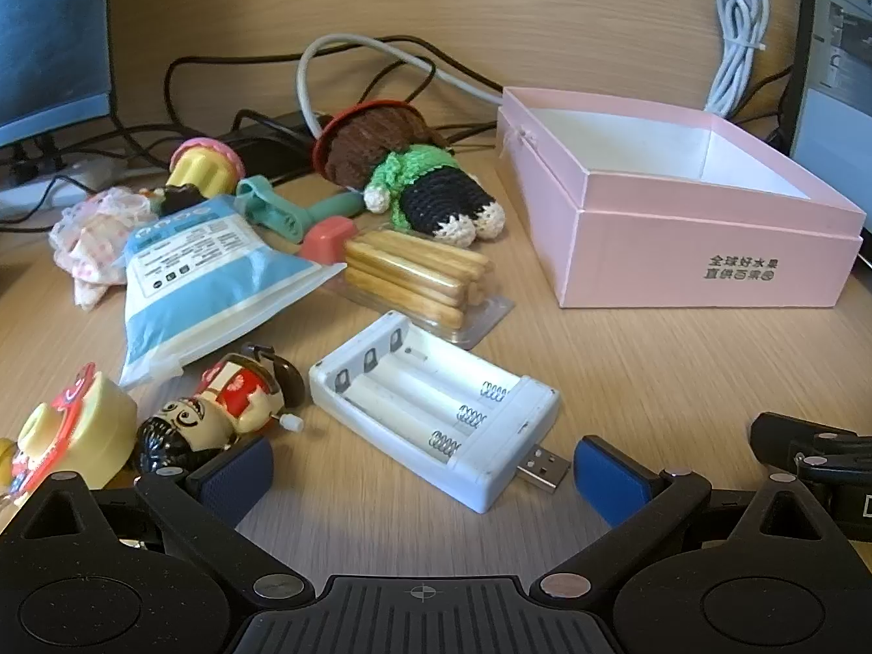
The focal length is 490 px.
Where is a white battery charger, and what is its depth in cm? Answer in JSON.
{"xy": [440, 412], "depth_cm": 16.5}
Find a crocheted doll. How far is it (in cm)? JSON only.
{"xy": [420, 177], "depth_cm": 25.8}
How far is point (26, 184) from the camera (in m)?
0.35
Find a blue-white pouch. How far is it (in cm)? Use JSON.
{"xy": [205, 282], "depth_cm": 17.7}
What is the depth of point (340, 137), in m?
0.28
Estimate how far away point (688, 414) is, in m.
0.17
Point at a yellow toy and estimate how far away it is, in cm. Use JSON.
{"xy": [75, 425], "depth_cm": 11.6}
